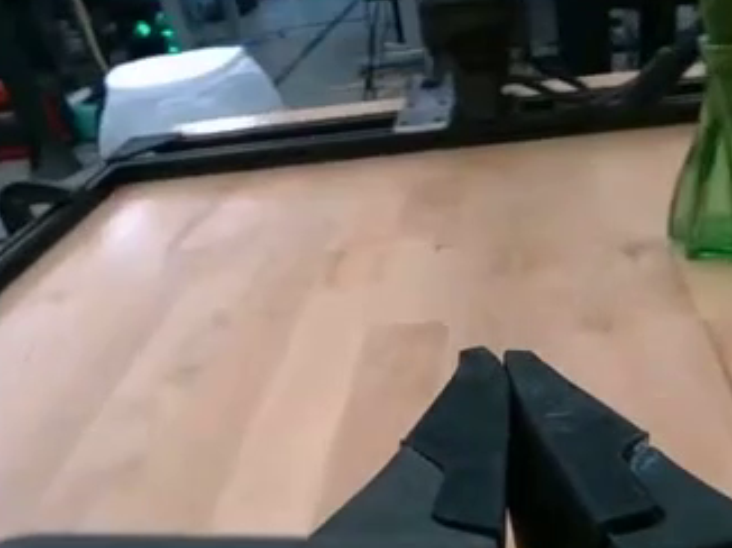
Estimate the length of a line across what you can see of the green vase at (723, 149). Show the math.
Physical span ≈ 12.7 cm
Endpoints: (723, 46), (723, 259)
Span in pixels = 259 - 46 = 213 px
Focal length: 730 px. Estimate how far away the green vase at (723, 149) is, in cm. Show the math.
Distance = focal length · physical span / span in pixels = 730 · 12.7 / 213 = 43.5 cm
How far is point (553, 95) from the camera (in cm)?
68.4
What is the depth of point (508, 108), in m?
0.678
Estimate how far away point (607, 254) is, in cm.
46.8
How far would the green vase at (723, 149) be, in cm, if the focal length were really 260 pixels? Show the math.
Distance = focal length · physical span / span in pixels = 260 · 12.7 / 213 = 15.5 cm
